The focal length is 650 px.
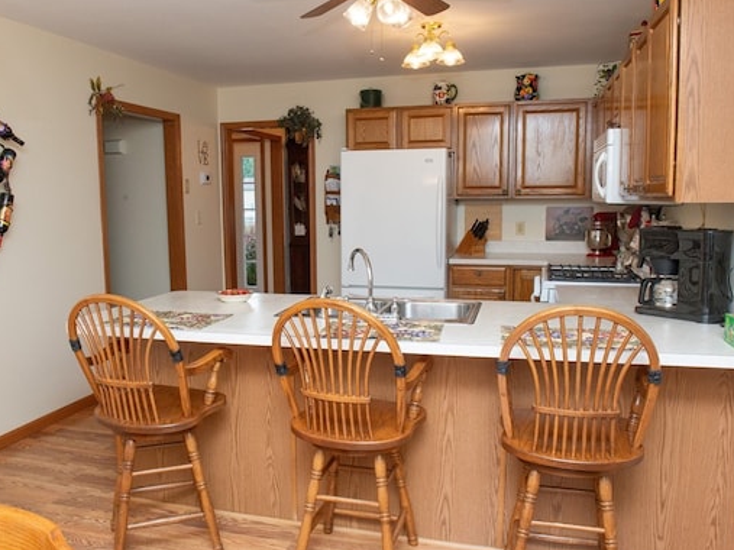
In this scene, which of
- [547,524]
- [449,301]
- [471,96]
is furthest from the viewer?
[471,96]

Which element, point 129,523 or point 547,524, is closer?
point 547,524

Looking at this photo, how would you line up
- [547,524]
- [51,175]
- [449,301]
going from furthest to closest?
[51,175] > [449,301] > [547,524]

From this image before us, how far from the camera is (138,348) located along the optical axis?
2134 millimetres

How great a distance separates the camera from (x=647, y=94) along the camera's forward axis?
254cm

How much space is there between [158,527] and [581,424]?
65.6 inches

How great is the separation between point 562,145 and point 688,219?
160cm

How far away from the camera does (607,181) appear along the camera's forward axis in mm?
3144

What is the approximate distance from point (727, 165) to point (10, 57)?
342 cm

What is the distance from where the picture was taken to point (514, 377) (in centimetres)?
236

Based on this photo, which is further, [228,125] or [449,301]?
[228,125]

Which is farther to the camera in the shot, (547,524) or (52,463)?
(52,463)

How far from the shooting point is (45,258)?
371cm

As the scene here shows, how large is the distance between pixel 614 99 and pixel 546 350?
194 centimetres

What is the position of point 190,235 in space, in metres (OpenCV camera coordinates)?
(-1.45, -0.33, 5.27)

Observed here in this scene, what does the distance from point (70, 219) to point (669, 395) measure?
132 inches

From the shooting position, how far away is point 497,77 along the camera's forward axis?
16.7ft

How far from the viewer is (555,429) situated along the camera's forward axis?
1.92m

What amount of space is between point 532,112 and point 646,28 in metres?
2.02

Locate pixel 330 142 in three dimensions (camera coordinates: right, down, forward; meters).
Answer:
(-0.30, -1.11, 5.45)

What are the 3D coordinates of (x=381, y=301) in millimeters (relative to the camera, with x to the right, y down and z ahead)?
(63, 120, 2938)

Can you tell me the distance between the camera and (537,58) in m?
4.68

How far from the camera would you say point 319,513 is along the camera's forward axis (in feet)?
8.14
